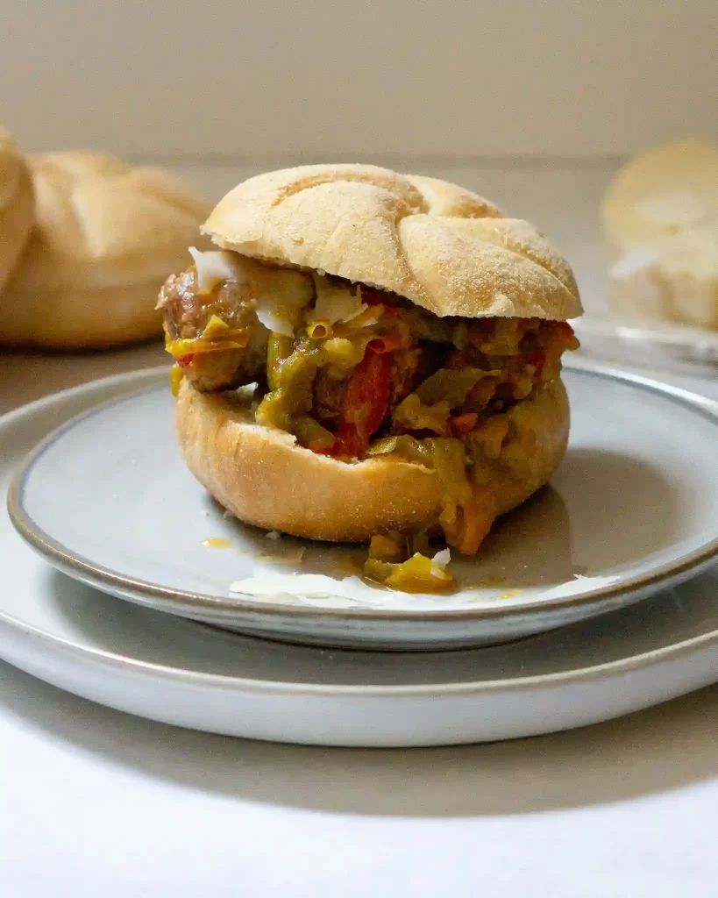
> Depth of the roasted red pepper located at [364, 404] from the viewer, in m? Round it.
0.43 metres.
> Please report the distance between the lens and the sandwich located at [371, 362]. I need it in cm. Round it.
43 centimetres.
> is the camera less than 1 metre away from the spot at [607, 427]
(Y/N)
Y.
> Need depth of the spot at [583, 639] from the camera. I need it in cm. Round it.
38 centimetres.
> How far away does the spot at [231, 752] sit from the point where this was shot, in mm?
356 millimetres.
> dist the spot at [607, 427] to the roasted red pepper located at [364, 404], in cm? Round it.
11 centimetres.
